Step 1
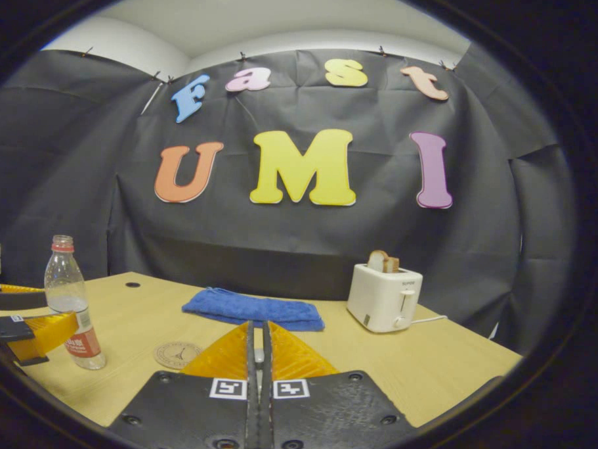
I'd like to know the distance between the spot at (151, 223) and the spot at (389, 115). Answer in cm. Approximately 109.7 cm.
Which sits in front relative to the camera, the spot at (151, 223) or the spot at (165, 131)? Closer: the spot at (151, 223)
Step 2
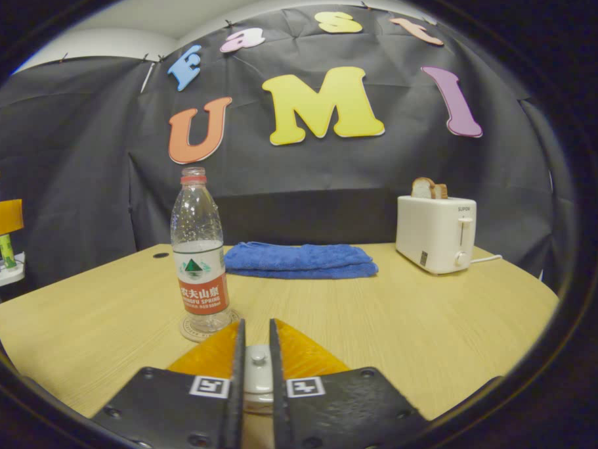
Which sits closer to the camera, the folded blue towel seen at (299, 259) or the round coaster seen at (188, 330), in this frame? That would be the round coaster.
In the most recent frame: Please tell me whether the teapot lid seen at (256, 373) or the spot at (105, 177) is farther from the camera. Probably the spot at (105, 177).
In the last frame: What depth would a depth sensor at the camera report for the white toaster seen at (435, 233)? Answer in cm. 34.8 cm or so.
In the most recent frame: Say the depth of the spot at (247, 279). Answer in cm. 41.0 cm from the camera.
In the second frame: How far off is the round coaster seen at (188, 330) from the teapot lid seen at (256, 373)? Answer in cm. Approximately 19.0 cm.
